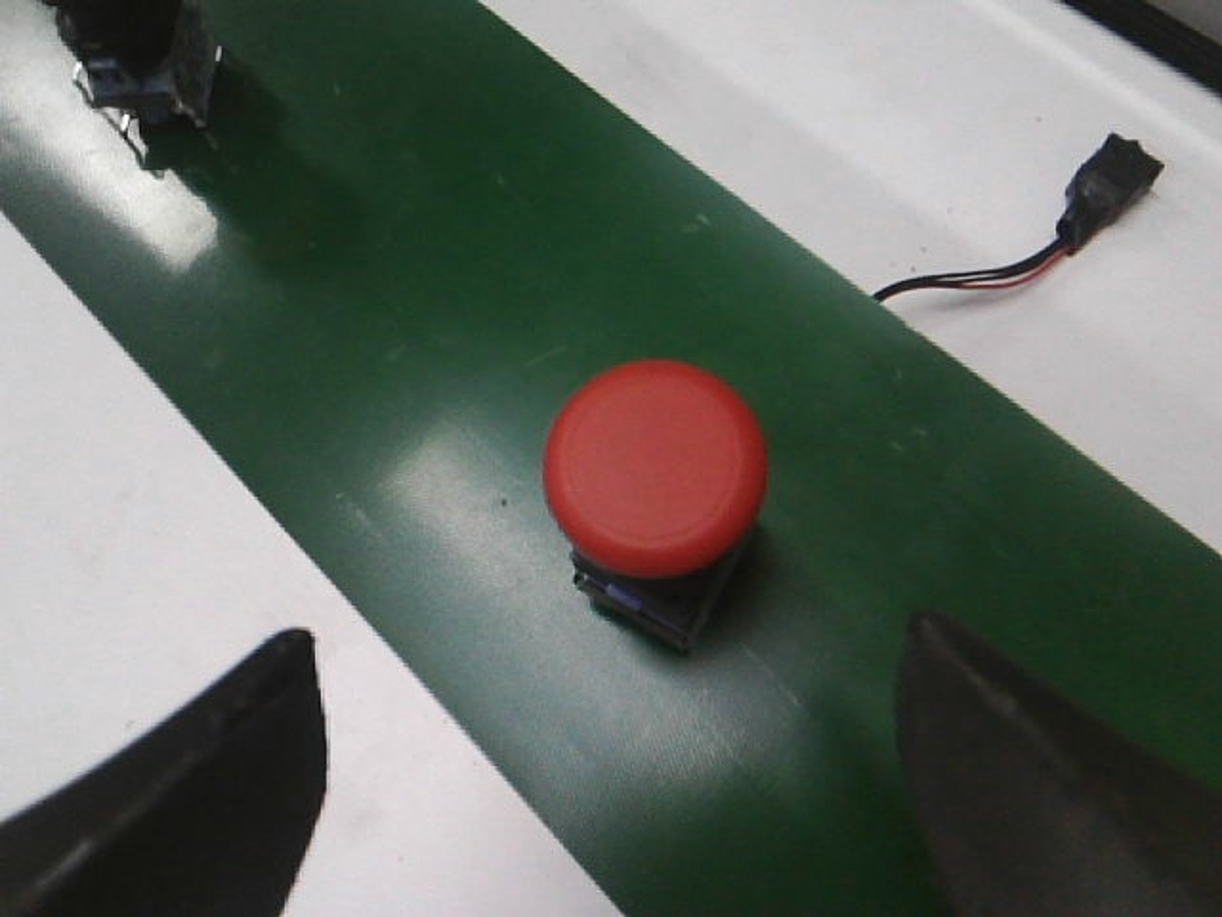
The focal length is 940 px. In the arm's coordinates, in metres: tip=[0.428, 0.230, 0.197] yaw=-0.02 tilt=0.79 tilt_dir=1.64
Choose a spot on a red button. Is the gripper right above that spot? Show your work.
Red button: pixel (655, 457)
Going straight down, the gripper lands at: (668, 770)
Gap right in the image ≈ 0.003 m
Gap up in the image ≈ 0.047 m
Image right, in the arm's axes = (cos(yaw), sin(yaw)) = (cos(-0.02), sin(-0.02)) = (1.000, -0.020)
Image up, in the arm's axes = (-sin(yaw), cos(yaw)) = (0.020, 1.000)
Move = gap right × image right + gap up × image up = 0.003 × (1.000, -0.020) + 0.047 × (0.020, 1.000) = (0.004, 0.047) m
Target = tip + move = (0.428, 0.230) + (0.004, 0.047) = (0.432, 0.277) m
Length of the move = √(0.004² + 0.047²) = 0.047 m
Lined up (within 0.02 m)? 0.047 ≥ 0.02, so no
